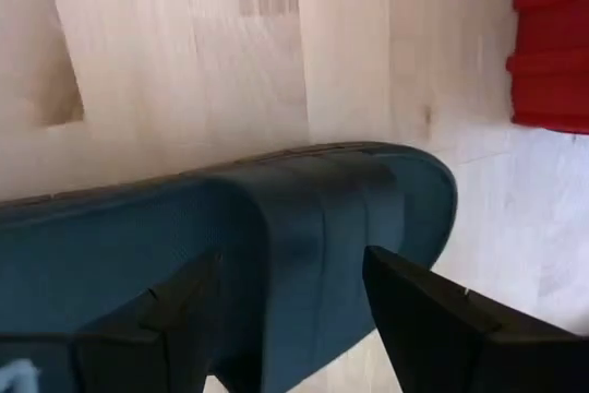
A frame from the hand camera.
How far is the red bin at (556, 63) from where the fingertips are? Tell me briefly. Answer: 0.188 meters, roughly.
